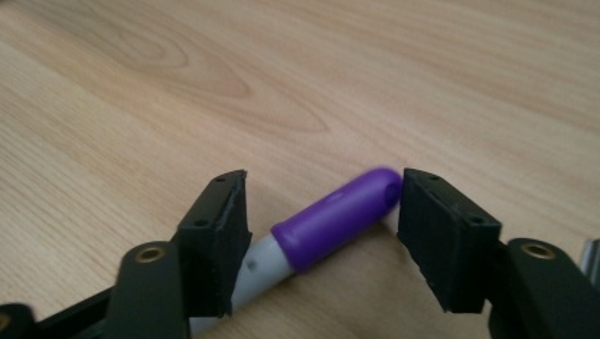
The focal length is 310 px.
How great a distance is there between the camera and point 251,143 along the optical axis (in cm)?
12.9

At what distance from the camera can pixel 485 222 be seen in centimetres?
6.4

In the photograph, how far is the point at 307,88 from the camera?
0.14 meters

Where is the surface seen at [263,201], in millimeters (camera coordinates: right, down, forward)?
(-14, 12, 118)

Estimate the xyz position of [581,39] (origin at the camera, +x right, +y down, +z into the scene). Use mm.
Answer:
(138, -64, 154)

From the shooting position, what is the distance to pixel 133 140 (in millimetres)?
130

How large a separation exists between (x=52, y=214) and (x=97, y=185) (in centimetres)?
1.8

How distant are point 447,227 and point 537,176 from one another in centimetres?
8.1

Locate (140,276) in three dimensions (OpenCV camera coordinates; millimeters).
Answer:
(-28, 19, 55)

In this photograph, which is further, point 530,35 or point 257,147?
point 530,35

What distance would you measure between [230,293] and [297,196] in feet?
0.17

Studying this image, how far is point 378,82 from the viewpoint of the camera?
143mm

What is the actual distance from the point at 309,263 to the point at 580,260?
9.3 centimetres

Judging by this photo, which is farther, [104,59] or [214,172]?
[104,59]

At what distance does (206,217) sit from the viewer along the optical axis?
0.219ft

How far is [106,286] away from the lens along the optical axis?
0.10 meters

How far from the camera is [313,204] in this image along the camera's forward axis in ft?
0.35

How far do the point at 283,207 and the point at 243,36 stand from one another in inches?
3.66

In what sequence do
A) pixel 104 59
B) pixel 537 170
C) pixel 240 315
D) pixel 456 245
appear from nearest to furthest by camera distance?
pixel 456 245
pixel 240 315
pixel 537 170
pixel 104 59

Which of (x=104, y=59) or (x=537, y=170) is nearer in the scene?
(x=537, y=170)

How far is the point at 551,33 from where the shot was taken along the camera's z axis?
0.512ft

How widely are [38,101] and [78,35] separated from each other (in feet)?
0.14

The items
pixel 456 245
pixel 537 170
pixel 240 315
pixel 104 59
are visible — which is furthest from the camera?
pixel 104 59
